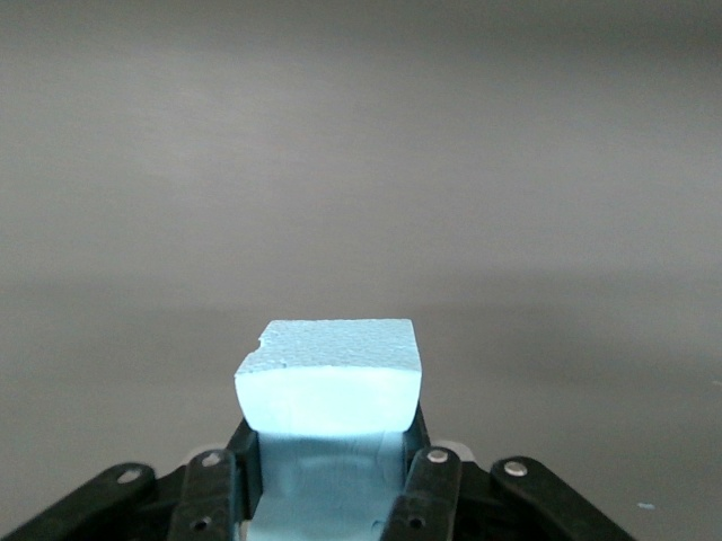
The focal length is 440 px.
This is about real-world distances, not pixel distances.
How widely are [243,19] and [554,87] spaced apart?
10.98 inches

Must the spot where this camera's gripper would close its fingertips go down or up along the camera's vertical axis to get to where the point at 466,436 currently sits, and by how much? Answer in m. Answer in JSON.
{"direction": "down", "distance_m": 0.103}

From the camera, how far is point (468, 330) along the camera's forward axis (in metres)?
0.425

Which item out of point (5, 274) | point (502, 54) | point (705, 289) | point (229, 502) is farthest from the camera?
point (5, 274)

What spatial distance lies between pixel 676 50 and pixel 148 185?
0.483 meters

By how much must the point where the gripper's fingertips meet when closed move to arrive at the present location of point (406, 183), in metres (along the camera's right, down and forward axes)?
(0.049, -0.147, 0.236)

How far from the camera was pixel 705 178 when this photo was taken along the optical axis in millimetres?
387

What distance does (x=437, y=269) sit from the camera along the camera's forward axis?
41.5 centimetres

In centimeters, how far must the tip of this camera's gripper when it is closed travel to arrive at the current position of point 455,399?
29.9

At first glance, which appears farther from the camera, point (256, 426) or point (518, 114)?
point (518, 114)

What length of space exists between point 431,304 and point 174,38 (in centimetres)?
33.7

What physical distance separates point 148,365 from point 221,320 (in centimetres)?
9.5

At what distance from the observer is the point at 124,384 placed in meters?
0.454

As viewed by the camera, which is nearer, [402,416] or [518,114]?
[402,416]

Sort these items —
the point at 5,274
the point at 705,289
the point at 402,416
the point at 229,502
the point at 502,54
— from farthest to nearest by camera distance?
the point at 5,274, the point at 705,289, the point at 502,54, the point at 402,416, the point at 229,502

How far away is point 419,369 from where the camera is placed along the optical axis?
0.129 meters

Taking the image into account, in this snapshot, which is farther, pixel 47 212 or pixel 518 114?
pixel 47 212

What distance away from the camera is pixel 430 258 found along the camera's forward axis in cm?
41.3

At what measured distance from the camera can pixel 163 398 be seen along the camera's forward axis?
454mm

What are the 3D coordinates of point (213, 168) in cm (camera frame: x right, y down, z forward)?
(-14.1, -10.0, 40.7)

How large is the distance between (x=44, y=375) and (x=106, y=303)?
111 mm

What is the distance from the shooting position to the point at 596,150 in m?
0.387

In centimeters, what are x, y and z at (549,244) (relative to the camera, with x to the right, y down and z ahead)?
(17.2, -2.9, 40.5)

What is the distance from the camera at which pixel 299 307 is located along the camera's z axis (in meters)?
0.428

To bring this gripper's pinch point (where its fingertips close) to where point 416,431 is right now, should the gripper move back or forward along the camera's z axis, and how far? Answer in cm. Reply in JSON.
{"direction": "back", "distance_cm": 3.1}

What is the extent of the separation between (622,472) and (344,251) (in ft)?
1.193

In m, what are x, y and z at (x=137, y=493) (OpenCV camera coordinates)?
(-0.054, 0.052, 0.103)
